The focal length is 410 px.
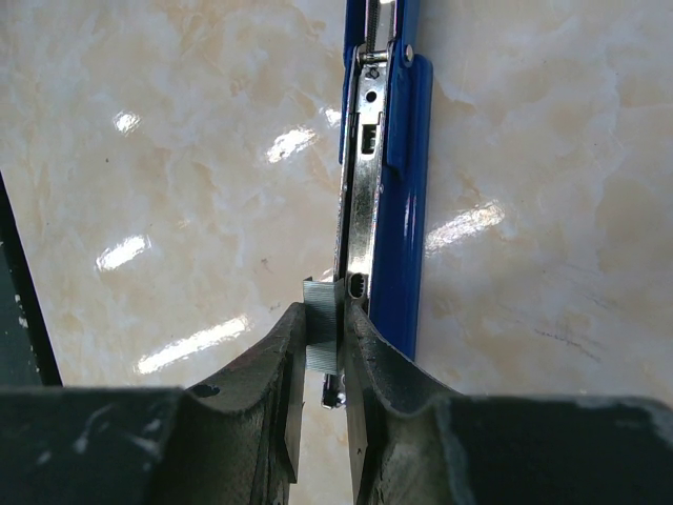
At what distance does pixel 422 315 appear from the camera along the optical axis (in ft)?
0.58

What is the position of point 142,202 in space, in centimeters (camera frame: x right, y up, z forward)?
(-11.6, 3.2, 24.4)

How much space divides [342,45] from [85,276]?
219mm

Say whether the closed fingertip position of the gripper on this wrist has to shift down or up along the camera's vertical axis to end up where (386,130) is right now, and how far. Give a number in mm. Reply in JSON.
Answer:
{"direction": "up", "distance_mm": 65}

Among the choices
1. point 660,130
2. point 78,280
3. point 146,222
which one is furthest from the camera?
point 78,280

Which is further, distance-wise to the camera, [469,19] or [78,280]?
[78,280]

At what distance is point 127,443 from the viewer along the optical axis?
3.1cm

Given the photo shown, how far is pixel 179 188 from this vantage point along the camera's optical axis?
231 mm

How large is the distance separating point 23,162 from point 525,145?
0.33m

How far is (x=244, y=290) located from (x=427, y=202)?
4.11 inches

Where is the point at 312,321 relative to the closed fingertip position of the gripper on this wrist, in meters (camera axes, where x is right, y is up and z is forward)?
(-0.005, -0.003, -0.005)

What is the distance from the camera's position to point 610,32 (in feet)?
0.46

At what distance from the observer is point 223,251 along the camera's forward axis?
0.721ft

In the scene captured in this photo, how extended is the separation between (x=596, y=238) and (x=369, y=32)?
0.368 feet

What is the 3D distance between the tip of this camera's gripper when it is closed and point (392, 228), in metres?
0.04

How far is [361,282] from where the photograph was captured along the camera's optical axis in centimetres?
15.1

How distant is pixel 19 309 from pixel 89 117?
0.16 metres

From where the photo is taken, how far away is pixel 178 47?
226mm

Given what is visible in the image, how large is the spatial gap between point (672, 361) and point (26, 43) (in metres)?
0.41

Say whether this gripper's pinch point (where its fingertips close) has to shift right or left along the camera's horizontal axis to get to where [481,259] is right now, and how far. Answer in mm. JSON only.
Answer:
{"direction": "right", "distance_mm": 61}

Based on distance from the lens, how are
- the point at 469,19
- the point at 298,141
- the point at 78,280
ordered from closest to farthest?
1. the point at 469,19
2. the point at 298,141
3. the point at 78,280

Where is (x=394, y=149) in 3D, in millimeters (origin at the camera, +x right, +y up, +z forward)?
(22, 39, 153)

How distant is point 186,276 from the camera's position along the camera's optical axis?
0.762ft

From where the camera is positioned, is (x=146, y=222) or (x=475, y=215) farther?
(x=146, y=222)

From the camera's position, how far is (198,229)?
8.92 inches

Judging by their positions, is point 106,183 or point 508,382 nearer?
point 508,382

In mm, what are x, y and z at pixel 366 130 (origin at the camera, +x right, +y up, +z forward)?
(11, 46, 153)
